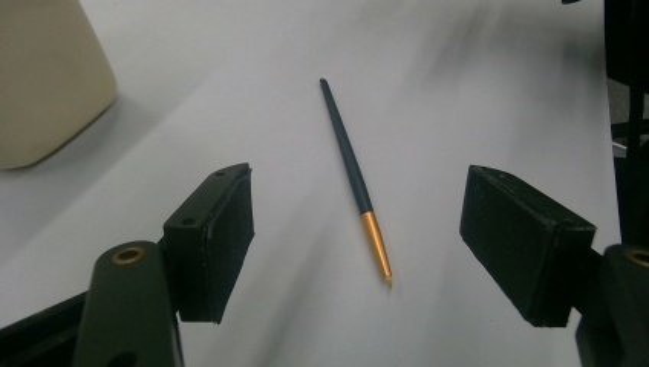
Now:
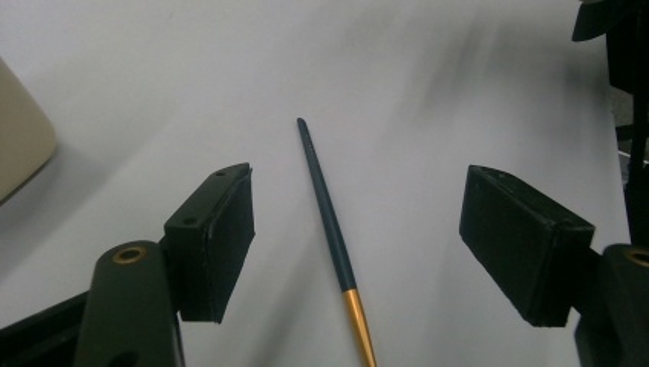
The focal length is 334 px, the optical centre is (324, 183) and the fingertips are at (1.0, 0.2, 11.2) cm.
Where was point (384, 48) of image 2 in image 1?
[396, 24]
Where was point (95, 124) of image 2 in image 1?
[146, 80]
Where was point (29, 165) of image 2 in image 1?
[92, 112]
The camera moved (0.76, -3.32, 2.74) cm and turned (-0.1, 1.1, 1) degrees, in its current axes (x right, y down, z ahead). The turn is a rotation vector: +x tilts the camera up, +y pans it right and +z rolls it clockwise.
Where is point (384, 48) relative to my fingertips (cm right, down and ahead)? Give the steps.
Match in image 1: (396, 24)
Lens distortion: small
With the camera's turn undone = (396, 24) rotated by (0.1, -1.1, -1) degrees = (387, 23)
Disparity in y = 23 − 48 = -25 px
Pixels from centre = 23 − 183 = -160 px
Depth = (focal length × move down − pixels from centre × move ahead) / disparity = (334 × (-3.32) − (-160) × 2.74) / (-25) = (-1108.88 − (-438.4)) / (-25) = -670.48 / (-25) = 26.8 cm
Right of the camera = (x − centre x) × depth / focal length = (384 − 324) × 26.8 / 334 = 4.8 cm
Down from the camera = (y − centre y) × depth / focal length = (48 − 183) × 26.8 / 334 = -10.8 cm
Offset = (right, down, depth) − fingertips = (4.8, -10.8, 26.8) − (1.0, 0.2, 11.2) = (3.8, -11.0, 15.6) cm
Between the fingers? no
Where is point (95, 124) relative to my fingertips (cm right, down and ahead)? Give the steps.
Match in image 1: (146, 80)
Lens distortion: small
With the camera's turn undone = (146, 80) rotated by (0.1, -1.1, -1) degrees = (136, 81)
Disparity in y = 81 − 124 = -43 px
Pixels from centre = 81 − 183 = -102 px
Depth = (focal length × move down − pixels from centre × move ahead) / disparity = (334 × (-3.32) − (-102) × 2.74) / (-43) = (-1108.88 − (-279.48)) / (-43) = -829.4 / (-43) = 19.3 cm
Right of the camera ≈ -13.4 cm
Down from the camera ≈ -3.5 cm
Offset = (right, down, depth) − fingertips = (-13.4, -3.5, 19.3) − (1.0, 0.2, 11.2) = (-14.4, -3.7, 8.1) cm
Between the fingers? no
